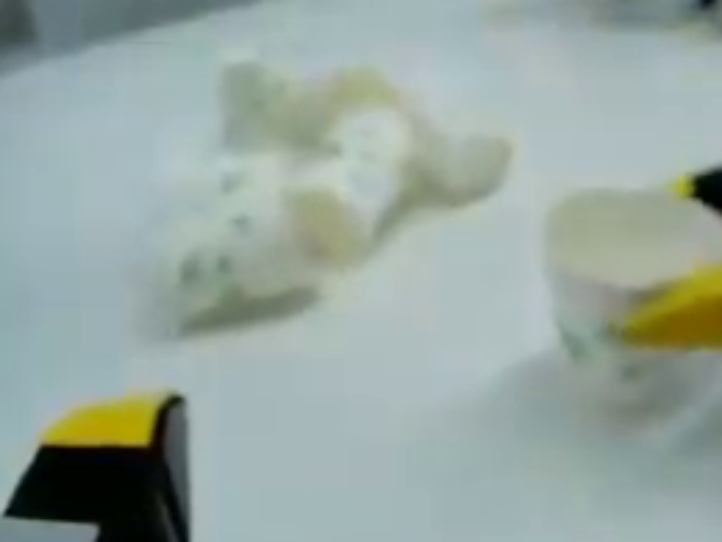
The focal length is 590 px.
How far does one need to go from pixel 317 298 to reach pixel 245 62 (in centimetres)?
23.5

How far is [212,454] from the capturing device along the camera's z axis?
26.6cm

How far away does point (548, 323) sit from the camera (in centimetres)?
30.0

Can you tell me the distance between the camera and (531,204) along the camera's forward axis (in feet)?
1.29

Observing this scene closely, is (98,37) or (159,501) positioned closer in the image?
(159,501)

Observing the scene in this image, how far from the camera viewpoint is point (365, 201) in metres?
0.35

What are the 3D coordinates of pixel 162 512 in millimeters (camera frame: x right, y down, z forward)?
(-35, 41, 90)

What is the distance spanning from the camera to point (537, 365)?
0.28m

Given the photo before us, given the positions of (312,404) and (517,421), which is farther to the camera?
(312,404)

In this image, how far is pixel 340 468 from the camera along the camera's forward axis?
0.25 meters

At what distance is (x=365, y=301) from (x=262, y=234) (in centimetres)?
7.1

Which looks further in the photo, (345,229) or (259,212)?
(345,229)

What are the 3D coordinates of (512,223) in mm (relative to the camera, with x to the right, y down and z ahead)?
(99, -30, 378)

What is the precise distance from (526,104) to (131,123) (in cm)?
43.2

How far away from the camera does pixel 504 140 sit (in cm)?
38.7

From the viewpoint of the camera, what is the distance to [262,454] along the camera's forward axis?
0.26 m

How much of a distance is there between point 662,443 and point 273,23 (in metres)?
0.90

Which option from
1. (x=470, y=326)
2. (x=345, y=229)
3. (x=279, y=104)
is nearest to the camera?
(x=470, y=326)

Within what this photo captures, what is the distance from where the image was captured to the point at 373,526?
22.6 cm

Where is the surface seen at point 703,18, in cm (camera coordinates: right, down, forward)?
(51.0, -37.1, 72.1)

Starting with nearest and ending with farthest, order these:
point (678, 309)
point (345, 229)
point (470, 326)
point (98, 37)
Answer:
point (678, 309) → point (470, 326) → point (345, 229) → point (98, 37)

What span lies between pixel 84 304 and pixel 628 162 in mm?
410

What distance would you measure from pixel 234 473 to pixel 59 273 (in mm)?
232
